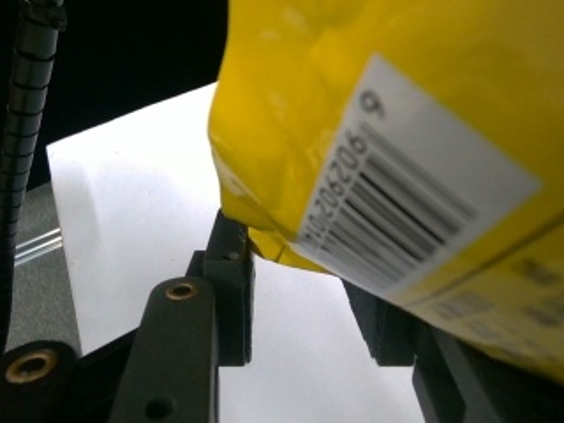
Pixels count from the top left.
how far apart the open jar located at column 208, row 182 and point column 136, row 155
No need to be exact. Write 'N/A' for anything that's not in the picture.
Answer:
N/A
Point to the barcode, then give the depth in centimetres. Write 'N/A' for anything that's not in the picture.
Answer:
column 425, row 159, 5 centimetres
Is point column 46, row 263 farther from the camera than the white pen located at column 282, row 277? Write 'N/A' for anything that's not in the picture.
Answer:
N/A
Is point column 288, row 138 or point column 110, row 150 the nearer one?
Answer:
point column 288, row 138
